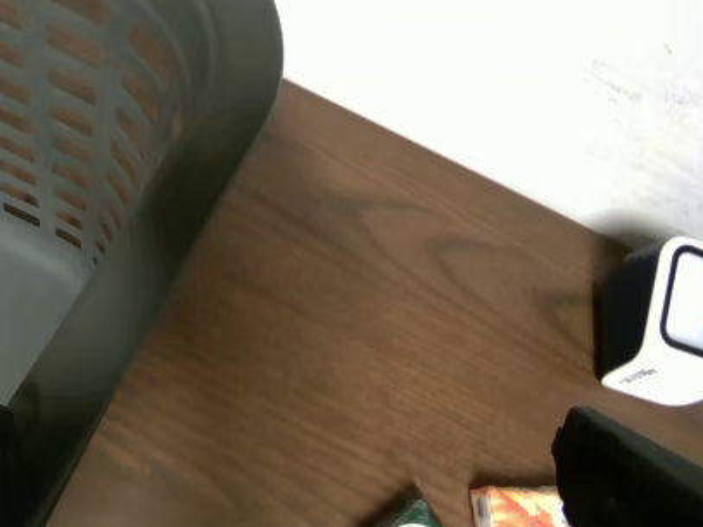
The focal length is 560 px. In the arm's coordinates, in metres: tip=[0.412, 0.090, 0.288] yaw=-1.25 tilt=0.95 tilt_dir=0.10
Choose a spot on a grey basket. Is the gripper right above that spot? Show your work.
Grey basket: pixel (156, 190)
Spot straight below the gripper: (139, 499)
Offset right in the image ≈ -0.023 m, ignoring height (the point only appears right of the landing spot because of the viewpoint)
Offset up in the image ≈ 0.060 m
Image right, in the arm's axes = (cos(yaw), sin(yaw)) = (cos(-1.25), sin(-1.25)) = (0.315, -0.949)
Image up, in the arm's axes = (-sin(yaw), cos(yaw)) = (0.949, 0.315)
Move = offset right · image right + offset up · image up = -0.023 · (0.315, -0.949) + 0.060 · (0.949, 0.315) = (0.050, 0.041) m
New position = tip + move = (0.412, 0.090) + (0.050, 0.041) = (0.462, 0.131) m
Length of the move = √(0.050² + 0.041²) = 0.065 m
Lined up (within 0.02 m)? 0.065 ≥ 0.02, so no
